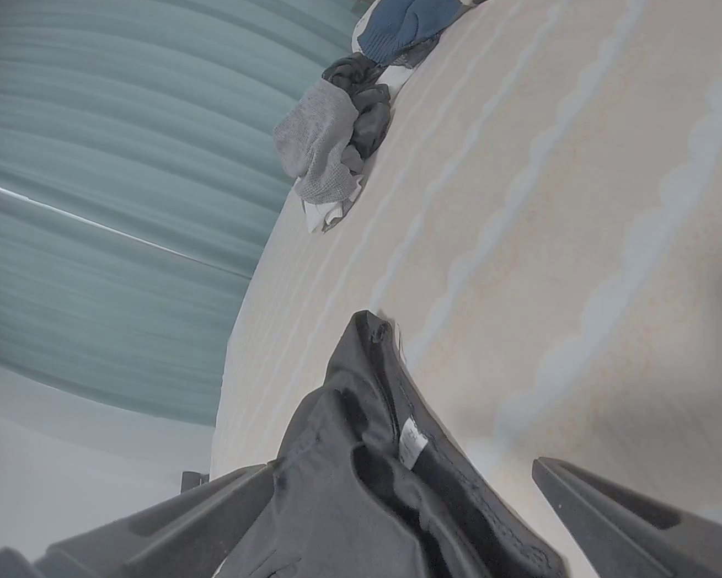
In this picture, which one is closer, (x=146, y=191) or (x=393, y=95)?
(x=393, y=95)

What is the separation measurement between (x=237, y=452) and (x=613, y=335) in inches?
26.92

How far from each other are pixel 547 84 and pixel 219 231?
169.8cm

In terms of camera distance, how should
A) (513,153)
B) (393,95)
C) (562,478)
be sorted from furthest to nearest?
(393,95) → (513,153) → (562,478)

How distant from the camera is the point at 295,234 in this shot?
2.222 feet

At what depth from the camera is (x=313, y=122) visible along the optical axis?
0.371 m

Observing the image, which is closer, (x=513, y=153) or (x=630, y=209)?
(x=630, y=209)

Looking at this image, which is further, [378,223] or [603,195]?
[378,223]

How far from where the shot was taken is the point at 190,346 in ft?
6.126

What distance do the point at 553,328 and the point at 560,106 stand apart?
130 mm

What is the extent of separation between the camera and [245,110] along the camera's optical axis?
1.278 m

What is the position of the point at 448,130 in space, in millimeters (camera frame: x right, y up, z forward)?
(72, 138, 225)

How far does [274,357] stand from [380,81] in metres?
0.482

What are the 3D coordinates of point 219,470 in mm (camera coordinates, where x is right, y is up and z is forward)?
(-447, -533, 725)

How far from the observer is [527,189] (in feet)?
0.435

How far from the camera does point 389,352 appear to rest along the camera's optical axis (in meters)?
0.183

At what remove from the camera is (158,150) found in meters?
1.252

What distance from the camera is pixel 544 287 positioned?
10.7 centimetres

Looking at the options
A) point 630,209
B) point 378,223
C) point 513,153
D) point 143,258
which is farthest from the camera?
point 143,258

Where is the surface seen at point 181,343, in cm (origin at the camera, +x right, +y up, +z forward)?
(-127.7, -35.2, 183.7)

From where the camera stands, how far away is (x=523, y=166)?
0.458 feet

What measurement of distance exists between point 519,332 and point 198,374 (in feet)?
7.864

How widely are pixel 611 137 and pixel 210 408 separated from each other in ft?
9.164
